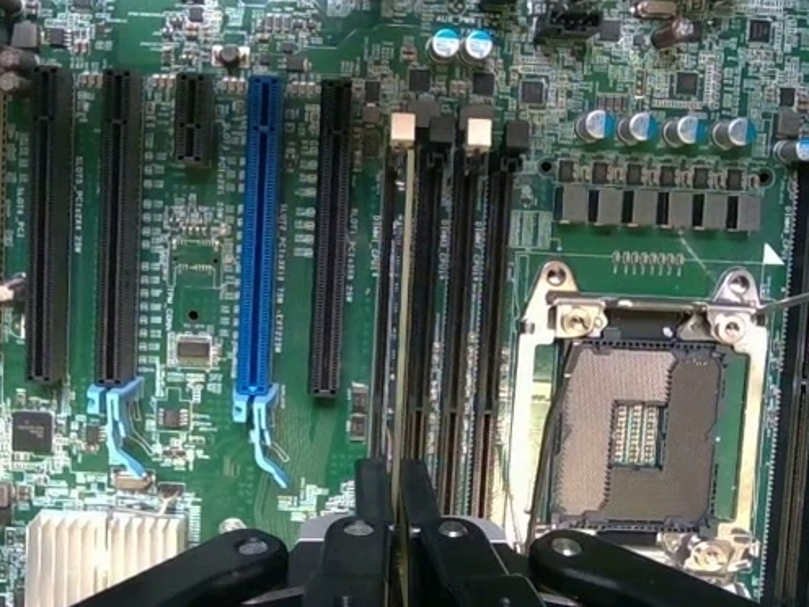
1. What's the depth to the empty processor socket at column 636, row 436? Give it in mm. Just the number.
194
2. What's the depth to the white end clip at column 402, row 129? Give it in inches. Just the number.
6.7
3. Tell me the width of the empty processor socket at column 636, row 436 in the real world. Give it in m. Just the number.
0.047
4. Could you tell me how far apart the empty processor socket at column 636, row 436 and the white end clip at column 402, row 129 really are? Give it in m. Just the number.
0.118
